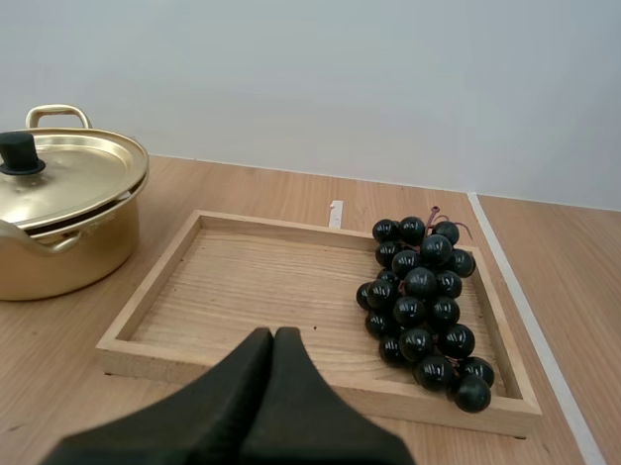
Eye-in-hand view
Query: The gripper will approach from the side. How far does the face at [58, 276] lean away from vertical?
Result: About 14°.
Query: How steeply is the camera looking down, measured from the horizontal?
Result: About 35°.
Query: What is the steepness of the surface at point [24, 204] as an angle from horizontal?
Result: About 8°.
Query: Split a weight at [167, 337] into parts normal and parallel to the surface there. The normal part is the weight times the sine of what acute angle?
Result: About 89°.
